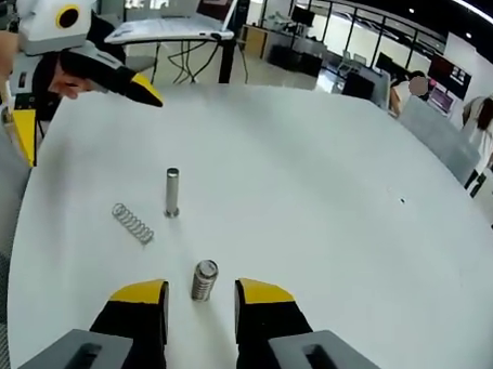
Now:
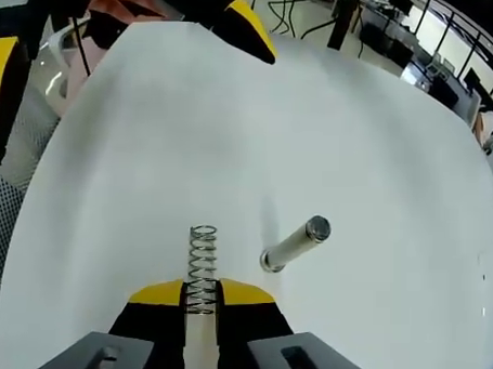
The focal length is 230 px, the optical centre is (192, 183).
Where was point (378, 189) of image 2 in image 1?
[250, 166]
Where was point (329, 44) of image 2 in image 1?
[219, 80]
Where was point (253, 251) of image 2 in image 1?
[161, 209]
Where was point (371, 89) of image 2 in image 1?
[252, 105]
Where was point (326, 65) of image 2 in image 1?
[210, 99]
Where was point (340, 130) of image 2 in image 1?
[217, 139]
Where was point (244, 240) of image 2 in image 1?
[155, 205]
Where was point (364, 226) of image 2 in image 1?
[238, 187]
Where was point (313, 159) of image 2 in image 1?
[195, 159]
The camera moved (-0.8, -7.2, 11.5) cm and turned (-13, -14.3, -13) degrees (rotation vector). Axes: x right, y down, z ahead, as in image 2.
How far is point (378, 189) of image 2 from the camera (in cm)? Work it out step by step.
In image 1: (250, 166)
Lens distortion: too large to triangulate
Depth ≈ 16.8 cm
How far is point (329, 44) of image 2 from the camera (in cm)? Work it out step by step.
In image 1: (219, 80)
Lens distortion: too large to triangulate
Depth ≈ 44.2 cm
